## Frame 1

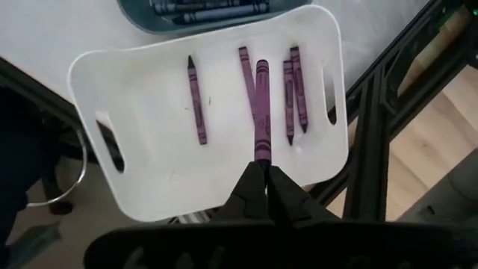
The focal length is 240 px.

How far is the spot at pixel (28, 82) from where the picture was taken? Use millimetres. Approximately 232 mm.
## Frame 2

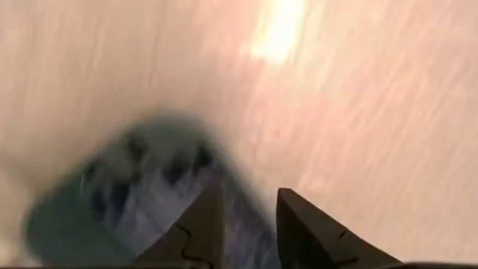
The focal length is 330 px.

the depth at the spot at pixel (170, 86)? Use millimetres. Approximately 184 mm.
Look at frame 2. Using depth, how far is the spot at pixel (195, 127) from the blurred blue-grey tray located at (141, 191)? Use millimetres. Approximately 53 mm.
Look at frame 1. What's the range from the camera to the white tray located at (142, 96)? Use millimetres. Approximately 241 mm.
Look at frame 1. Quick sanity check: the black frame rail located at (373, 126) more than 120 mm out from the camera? Yes.
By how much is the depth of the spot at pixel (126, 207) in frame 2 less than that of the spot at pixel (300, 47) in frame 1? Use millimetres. 40 mm.
